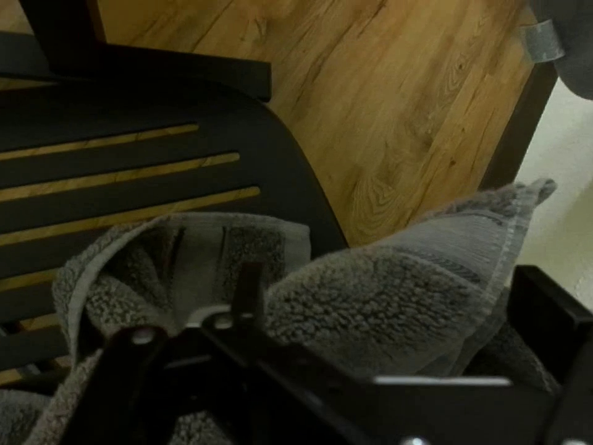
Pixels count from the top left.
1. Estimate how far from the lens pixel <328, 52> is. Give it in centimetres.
Pixel <328, 52> sits 94.8 centimetres from the camera.
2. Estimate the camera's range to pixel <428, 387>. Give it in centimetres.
The distance from the camera to pixel <428, 387> is 9.4 centimetres.
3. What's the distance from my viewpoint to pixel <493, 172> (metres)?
The distance between the lens and pixel <493, 172> is 0.918 metres.
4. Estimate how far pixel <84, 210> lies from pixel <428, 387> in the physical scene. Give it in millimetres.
Pixel <428, 387> and pixel <84, 210> sit about 245 millimetres from each other.
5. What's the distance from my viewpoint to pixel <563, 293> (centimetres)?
Pixel <563, 293> appears at a camera distance of 13.2 centimetres.
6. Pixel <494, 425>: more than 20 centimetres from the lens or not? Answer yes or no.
No
